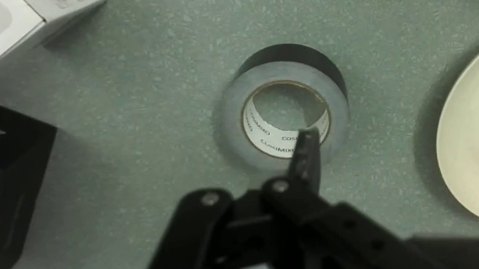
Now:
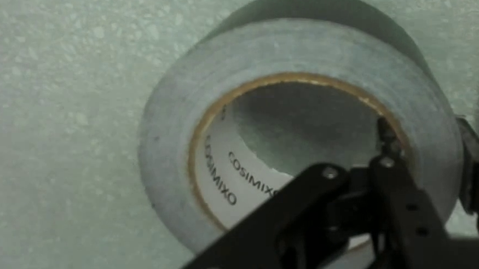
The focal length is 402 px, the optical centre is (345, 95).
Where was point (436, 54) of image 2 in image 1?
[394, 99]
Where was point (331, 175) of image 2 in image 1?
on the gripper
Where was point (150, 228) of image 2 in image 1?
[226, 181]
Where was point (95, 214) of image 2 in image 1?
[198, 169]
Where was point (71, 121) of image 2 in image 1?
[203, 115]
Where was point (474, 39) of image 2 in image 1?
[413, 94]
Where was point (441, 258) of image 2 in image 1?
on the gripper
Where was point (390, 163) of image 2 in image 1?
on the gripper
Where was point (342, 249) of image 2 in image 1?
on the gripper
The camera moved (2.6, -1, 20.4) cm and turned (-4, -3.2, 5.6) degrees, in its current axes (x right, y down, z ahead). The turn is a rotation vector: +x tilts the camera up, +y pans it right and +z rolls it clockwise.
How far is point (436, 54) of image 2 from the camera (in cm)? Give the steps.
Match in image 1: (394, 99)
Lens distortion: small
With the camera's turn undone = (394, 99) rotated by (4, 3.2, -5.6) degrees = (416, 65)
Parallax in x = 416 - 436 = -20 px
Pixels from centre = 416 - 345 = 71 px
Depth = (focal length · move right - pixels from centre · move ahead) / parallax = (402 · 2.6 - 71 · 20.4) / (-20) = (1045.2 - 1448.4) / (-20) = -403.2 / (-20) = 20.2 cm
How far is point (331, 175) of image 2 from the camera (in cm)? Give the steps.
Match in image 1: it moves with the camera, so can't triangulate
Estimated depth ≈ 11.8 cm
